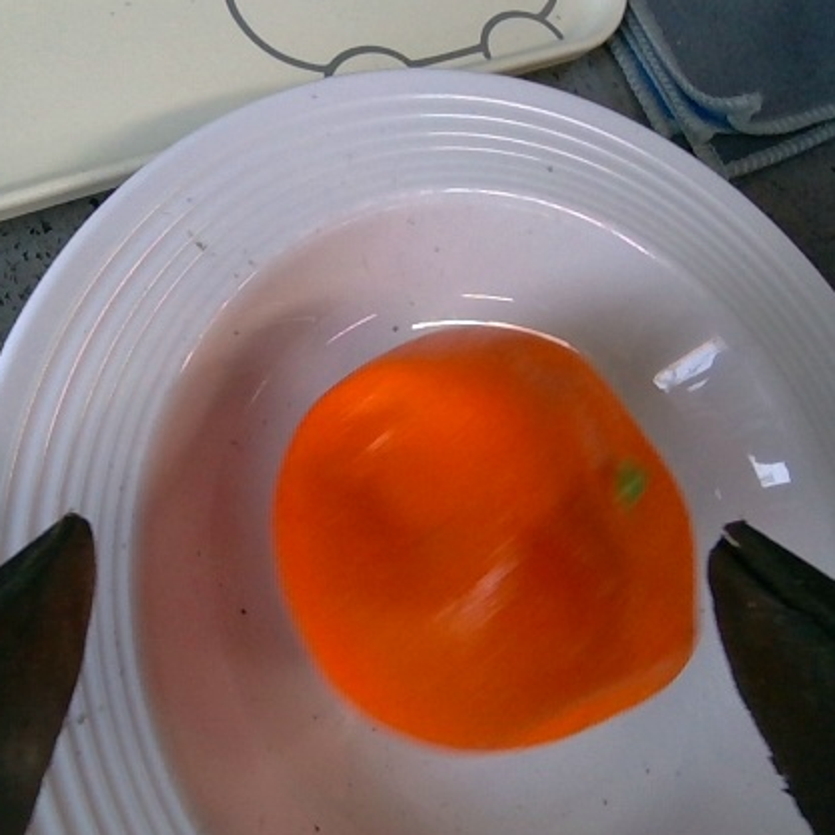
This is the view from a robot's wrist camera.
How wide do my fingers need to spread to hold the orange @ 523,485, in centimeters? 6.8cm or so.
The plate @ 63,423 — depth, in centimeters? The plate @ 63,423 sits about 13.6cm away.
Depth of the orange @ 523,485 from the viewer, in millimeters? 124mm.
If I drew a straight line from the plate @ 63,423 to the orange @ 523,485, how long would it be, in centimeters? Around 7.7cm.
